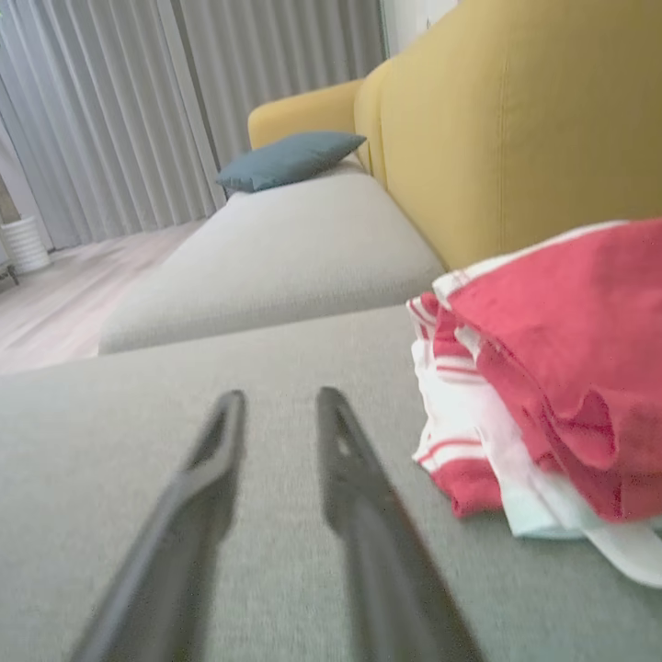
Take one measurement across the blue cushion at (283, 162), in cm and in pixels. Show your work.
Physical size ≈ 55.4 cm
Opposite edges: (223, 185), (357, 135)
Size in pixels = sqrt((357 - 223)^2 + (185 - 135)^2) = 143 px
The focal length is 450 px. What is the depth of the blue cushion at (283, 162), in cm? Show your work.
Depth = focal length * physical size / size in pixels = 450 * 55.4 / 143 = 174.3 cm
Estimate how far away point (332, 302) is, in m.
0.64
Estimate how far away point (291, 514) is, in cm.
23.1
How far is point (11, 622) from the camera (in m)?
0.22
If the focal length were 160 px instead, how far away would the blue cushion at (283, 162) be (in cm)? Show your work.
Depth = focal length * physical size / size in pixels = 160 * 55.4 / 143 = 62.0 cm
